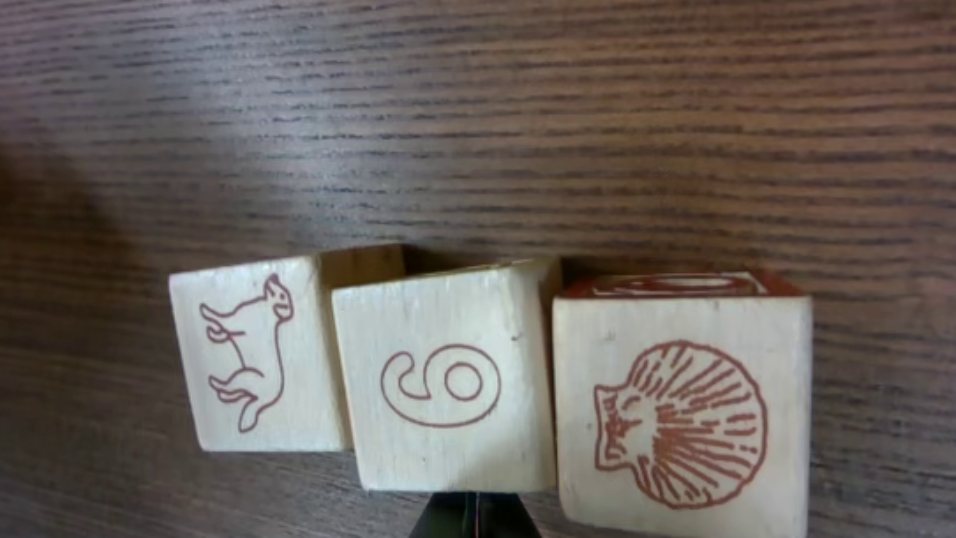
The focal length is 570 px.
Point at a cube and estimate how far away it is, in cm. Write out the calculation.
Location: (683, 344)
Edges: (558, 409), (808, 409)
Size in pixels = 808 - 558 = 250 px
True size ≈ 2.8 cm
Distance from the camera = focal length × true size / size in pixels = 570 × 2.8 / 250 = 6.4 cm
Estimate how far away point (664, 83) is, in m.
0.091
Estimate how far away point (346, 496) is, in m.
0.122
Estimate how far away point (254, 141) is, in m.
0.117
